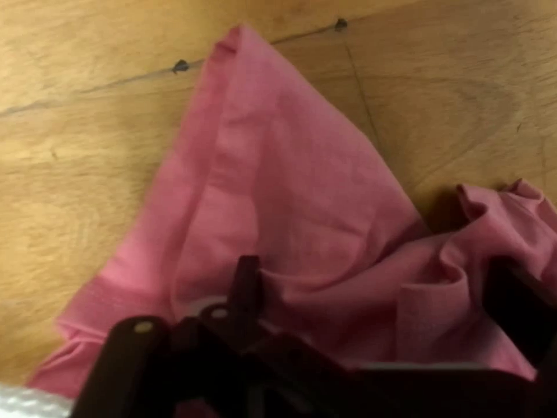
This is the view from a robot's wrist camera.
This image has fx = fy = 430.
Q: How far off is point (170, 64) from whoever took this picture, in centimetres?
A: 16.6
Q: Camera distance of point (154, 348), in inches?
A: 4.0
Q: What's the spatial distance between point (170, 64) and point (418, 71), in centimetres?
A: 10.4
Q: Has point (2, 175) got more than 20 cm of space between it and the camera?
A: no
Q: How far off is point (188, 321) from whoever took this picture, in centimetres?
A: 11.9
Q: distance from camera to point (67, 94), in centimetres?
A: 16.0
